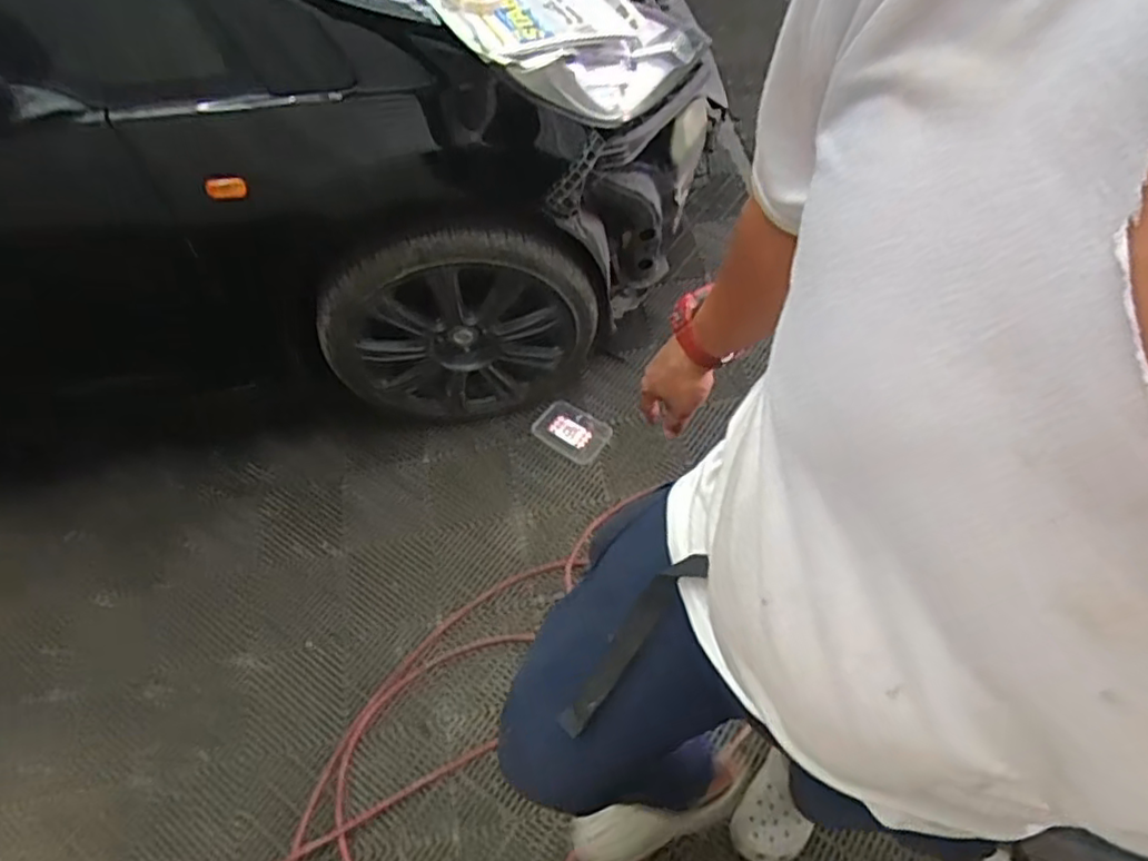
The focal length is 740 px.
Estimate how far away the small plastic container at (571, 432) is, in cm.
177.1
